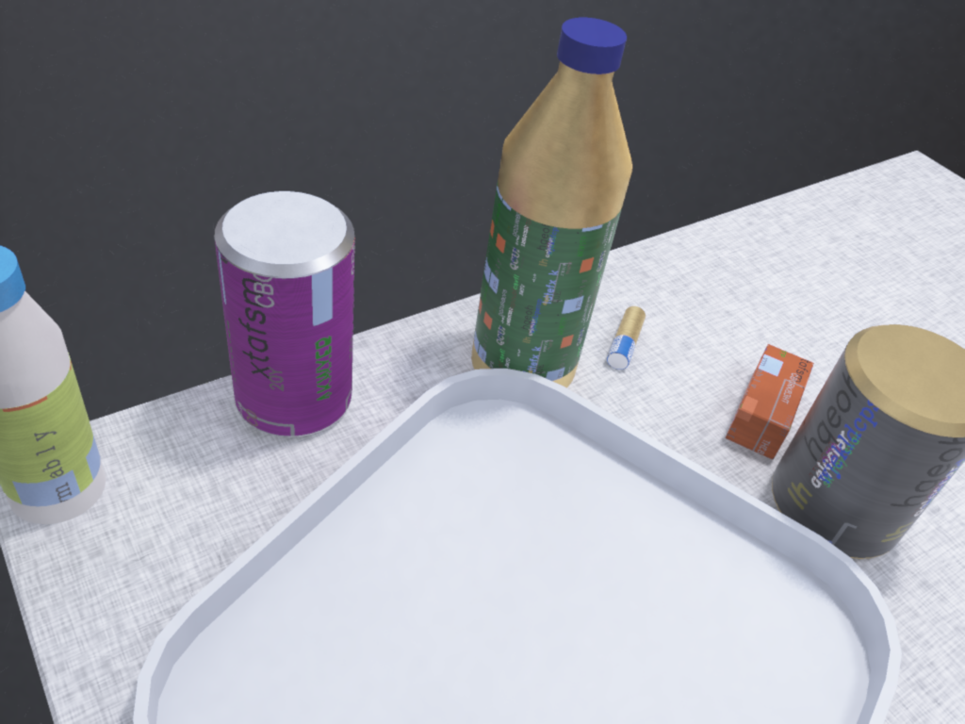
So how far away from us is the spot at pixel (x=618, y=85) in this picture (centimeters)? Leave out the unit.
291.0

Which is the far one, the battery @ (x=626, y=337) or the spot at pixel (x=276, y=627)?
battery @ (x=626, y=337)

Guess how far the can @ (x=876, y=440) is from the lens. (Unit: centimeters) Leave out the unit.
40.5

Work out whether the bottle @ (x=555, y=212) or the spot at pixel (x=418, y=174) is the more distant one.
spot at pixel (x=418, y=174)

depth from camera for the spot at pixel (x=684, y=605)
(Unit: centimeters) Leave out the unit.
42.9

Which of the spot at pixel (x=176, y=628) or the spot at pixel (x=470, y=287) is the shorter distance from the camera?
spot at pixel (x=176, y=628)

